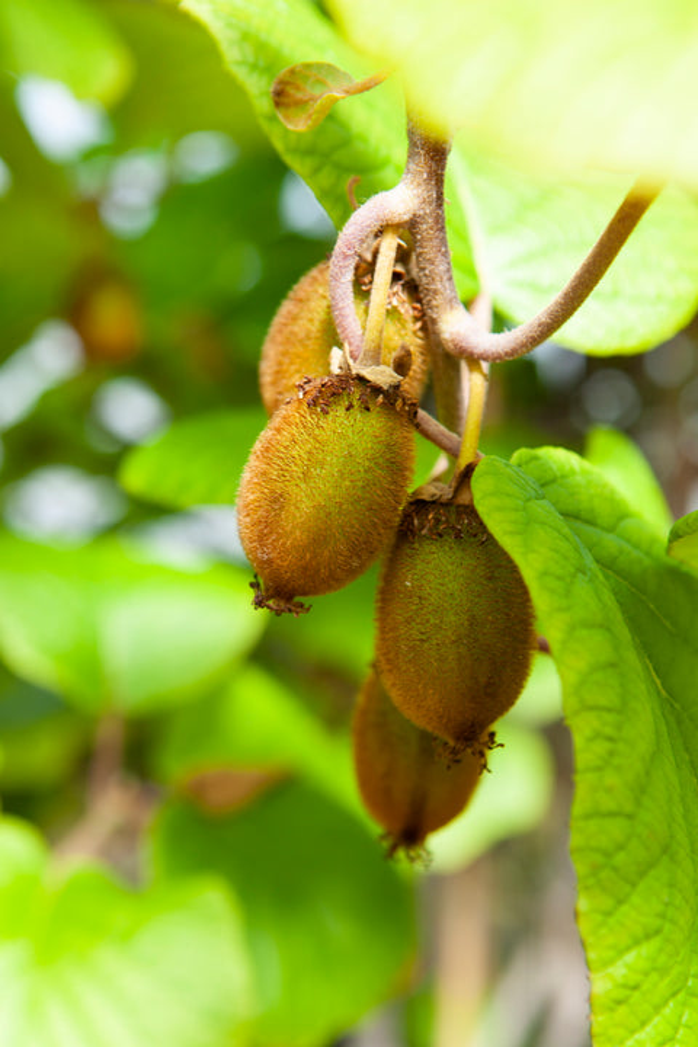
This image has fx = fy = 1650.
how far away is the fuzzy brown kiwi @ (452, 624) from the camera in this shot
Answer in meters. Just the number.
0.411

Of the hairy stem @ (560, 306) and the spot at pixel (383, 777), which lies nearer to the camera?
hairy stem @ (560, 306)

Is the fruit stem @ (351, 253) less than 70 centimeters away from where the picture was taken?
Yes

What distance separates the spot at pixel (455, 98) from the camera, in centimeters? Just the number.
30.4

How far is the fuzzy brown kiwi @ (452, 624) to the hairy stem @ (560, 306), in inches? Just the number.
3.3

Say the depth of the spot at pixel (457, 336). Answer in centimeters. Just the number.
43.9

